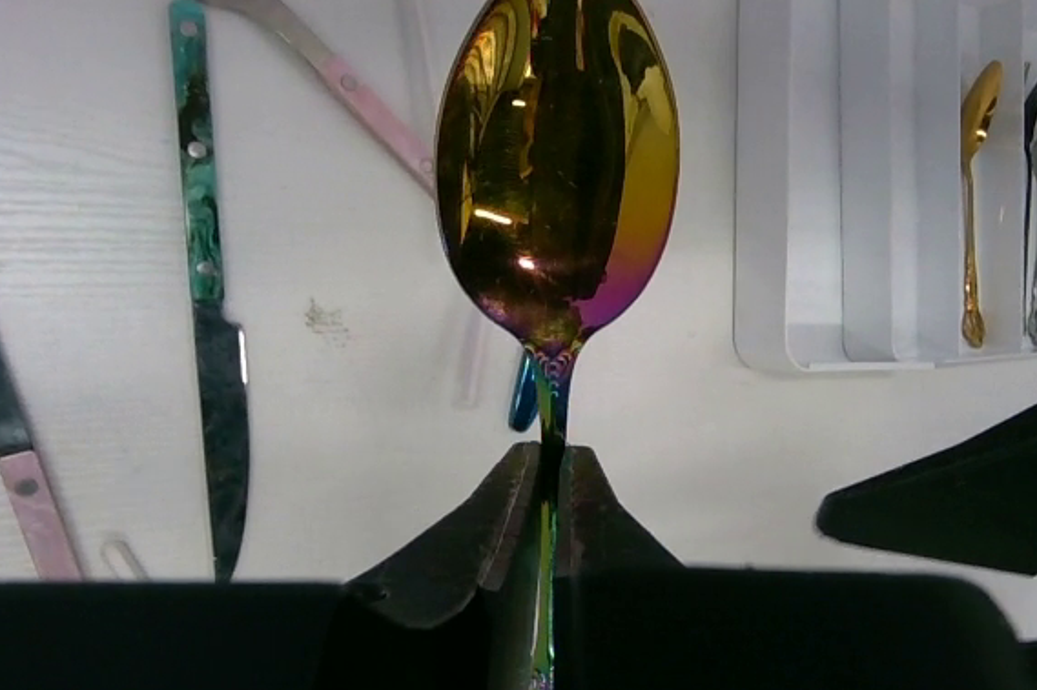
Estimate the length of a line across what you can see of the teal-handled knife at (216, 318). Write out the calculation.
Actual size ≈ 22.0 cm
Opposite edges: (191, 0), (236, 557)
Size in pixels = √((236 − 191)² + (557 − 0)²) = 559 px
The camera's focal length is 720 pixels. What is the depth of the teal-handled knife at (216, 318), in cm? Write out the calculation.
Depth = focal length × actual size ÷ size in pixels = 720 × 22.0 ÷ 559 = 28.3 cm
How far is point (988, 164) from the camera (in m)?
0.538
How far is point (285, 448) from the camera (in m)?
0.299
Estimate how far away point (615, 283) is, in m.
0.129
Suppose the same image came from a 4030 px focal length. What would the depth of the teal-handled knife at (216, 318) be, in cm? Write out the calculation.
Depth = focal length × actual size ÷ size in pixels = 4030 × 22.0 ÷ 559 = 158.6 cm
